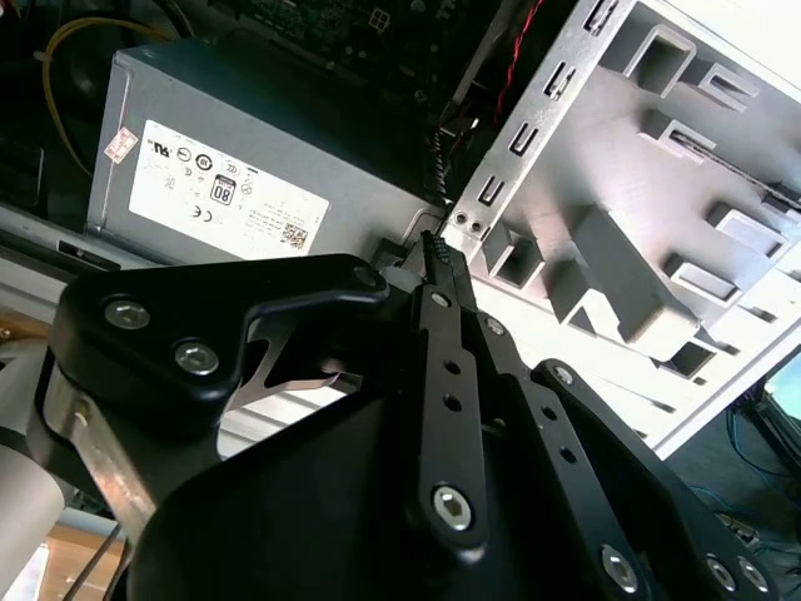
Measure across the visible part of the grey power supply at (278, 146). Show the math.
True span ≈ 16.1 cm
Opposite edges: (98, 153), (424, 142)
Span in pixels = √((424 − 98)² + (153 − 142)²) = 326 px
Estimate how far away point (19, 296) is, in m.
0.340
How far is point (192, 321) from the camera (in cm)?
8.2
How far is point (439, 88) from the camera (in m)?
0.313
